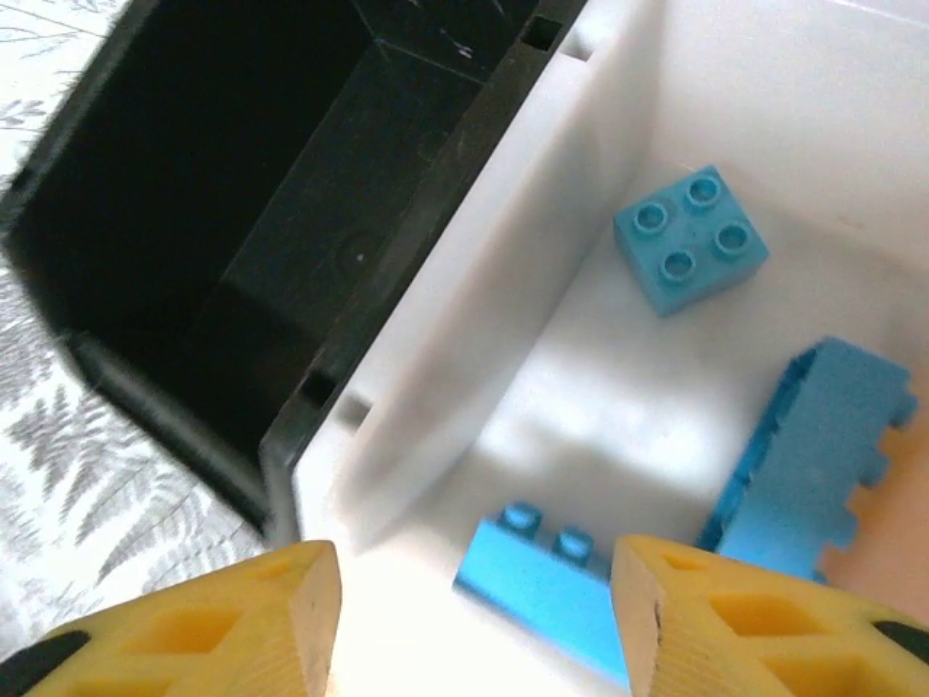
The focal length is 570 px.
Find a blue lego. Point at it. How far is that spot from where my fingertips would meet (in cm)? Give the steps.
Where the fingertips would meet: pixel (476, 564), depth ≈ 9.3 cm
Blue lego: pixel (688, 240), depth ≈ 16.3 cm
Ahead = object depth - fingertip depth = 16.3 - 9.3 = 7.0 cm
Right of the fingertips ≈ 6.2 cm
Down from the fingertips ≈ -6.7 cm
Straight-line distance = √(ahead² + right² + down²) = √(7.0² + 6.2² + (-6.7)²) = 11.5 cm
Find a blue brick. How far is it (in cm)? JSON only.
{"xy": [839, 395], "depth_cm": 13.2}
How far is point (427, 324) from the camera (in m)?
0.115
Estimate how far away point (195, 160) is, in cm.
18.8
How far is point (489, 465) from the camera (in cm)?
18.2
